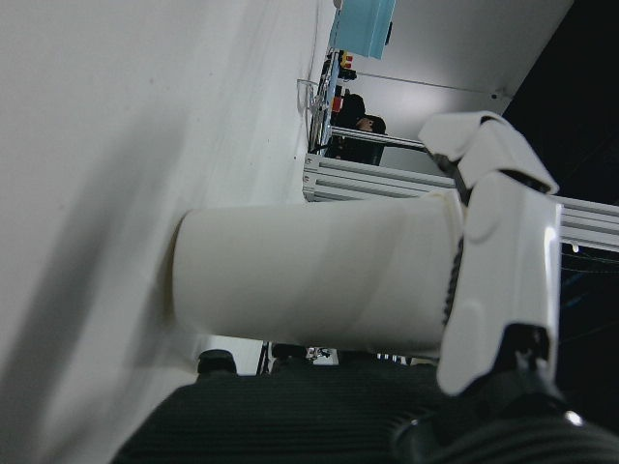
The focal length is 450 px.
distance from the surface at [87, 212] to the surface at [134, 417] in centimetres?

9.2

Work out how far the surface at [519, 184] is from the camera's viewpoint. In centimetres, please.

8.0

depth of the surface at [87, 212]
In centimetres, please.

11.3

What is the depth value of the surface at [174, 250] in centimetres?

14.7

Is the surface at [134, 417] farther from the camera than the surface at [550, 232]? (Y/N)

Y

Find the depth of the surface at [45, 227]. In centimetres, please.

9.7

Please tell me the depth of the surface at [213, 121] as seen from the camera. In centimetres, please.

20.4

